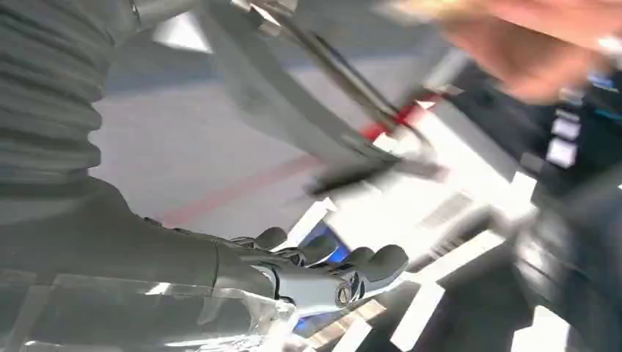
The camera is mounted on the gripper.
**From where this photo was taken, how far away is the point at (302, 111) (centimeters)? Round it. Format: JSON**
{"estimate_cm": 101}

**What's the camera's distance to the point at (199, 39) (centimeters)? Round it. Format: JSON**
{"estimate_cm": 132}

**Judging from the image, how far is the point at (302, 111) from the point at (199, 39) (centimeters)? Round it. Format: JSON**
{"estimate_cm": 66}

